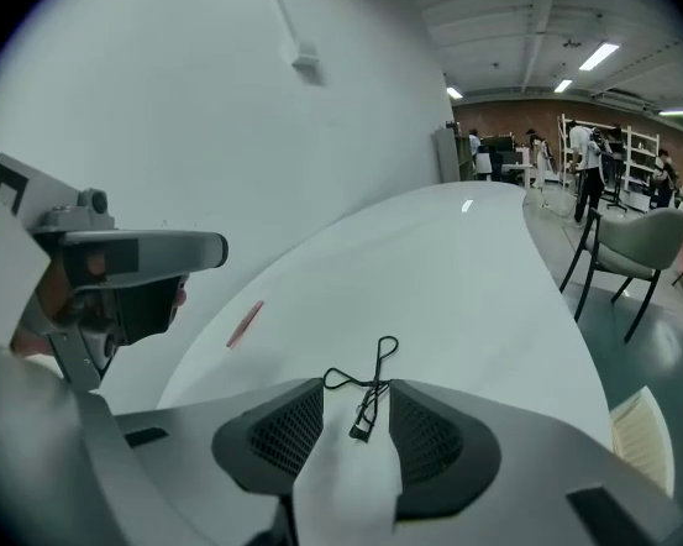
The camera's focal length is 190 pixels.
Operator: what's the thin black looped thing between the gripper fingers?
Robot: a cord or cable
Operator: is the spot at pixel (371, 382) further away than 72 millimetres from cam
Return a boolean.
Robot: true
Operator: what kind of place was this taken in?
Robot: It's a large indoor workspace, like a lab or office, with shelves and people in the background.
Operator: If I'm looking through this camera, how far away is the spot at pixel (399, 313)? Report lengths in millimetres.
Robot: I'd estimate 211 millimetres.
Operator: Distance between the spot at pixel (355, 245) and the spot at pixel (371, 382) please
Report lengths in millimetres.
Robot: roughly 312 millimetres
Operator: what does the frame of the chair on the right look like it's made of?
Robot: The dark, thin chair frame looks like metal.
